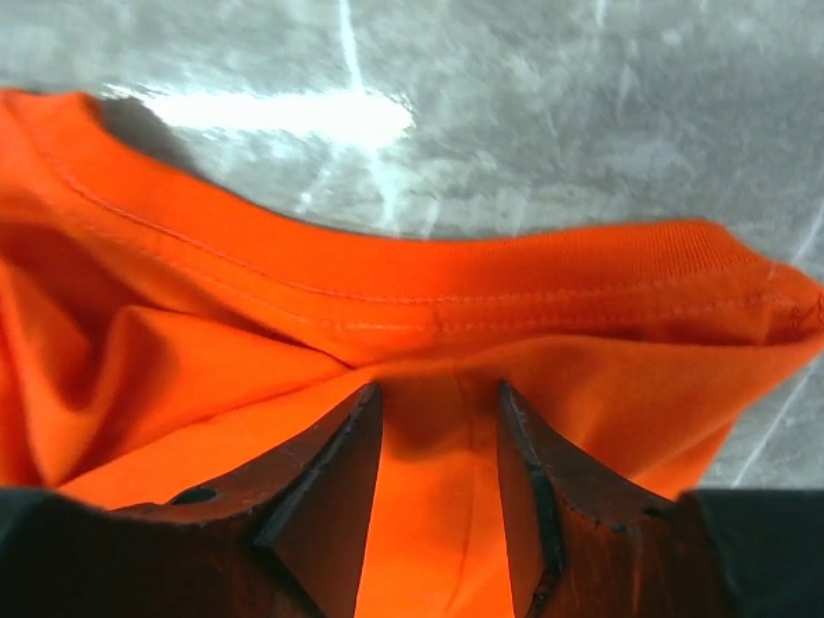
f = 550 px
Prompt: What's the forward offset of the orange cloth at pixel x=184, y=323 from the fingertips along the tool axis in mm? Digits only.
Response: 19

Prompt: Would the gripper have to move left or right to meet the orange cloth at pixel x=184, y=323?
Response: left

